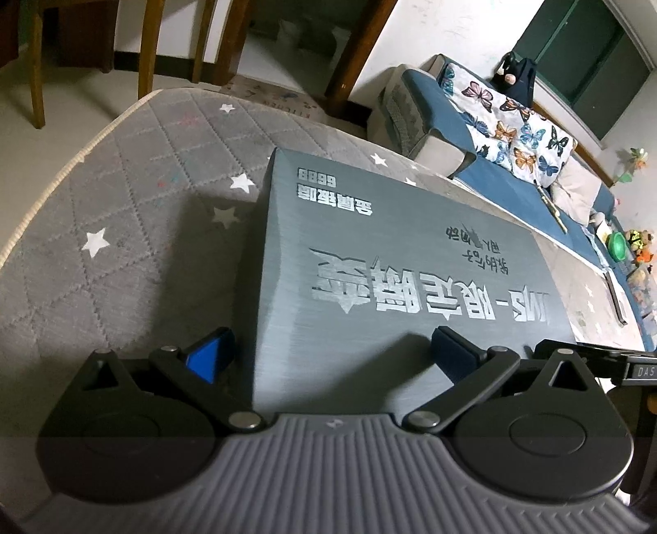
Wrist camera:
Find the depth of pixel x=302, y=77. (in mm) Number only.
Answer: 2187
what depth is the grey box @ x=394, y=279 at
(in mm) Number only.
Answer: 170
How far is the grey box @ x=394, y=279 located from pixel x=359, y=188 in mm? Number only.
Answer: 73
